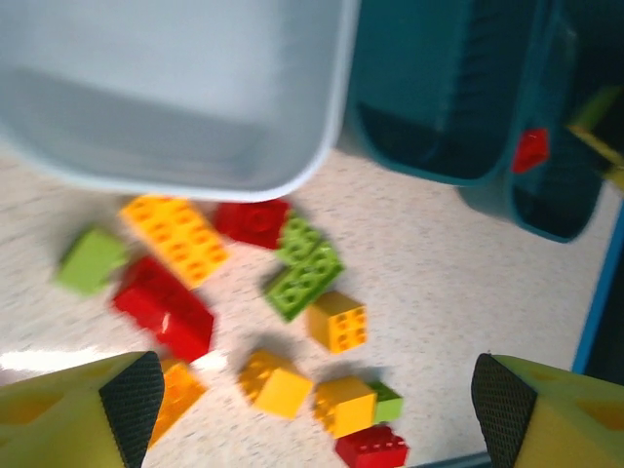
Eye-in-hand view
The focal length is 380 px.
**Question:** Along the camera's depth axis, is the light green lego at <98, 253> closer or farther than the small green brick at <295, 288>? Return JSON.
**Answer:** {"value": "closer"}

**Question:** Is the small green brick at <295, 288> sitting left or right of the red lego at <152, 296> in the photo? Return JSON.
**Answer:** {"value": "right"}

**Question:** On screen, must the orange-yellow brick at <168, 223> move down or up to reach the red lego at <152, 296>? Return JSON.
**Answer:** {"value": "down"}

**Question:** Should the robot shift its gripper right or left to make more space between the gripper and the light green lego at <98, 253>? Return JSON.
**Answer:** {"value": "right"}

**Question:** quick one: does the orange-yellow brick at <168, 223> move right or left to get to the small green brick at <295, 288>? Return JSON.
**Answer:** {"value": "right"}

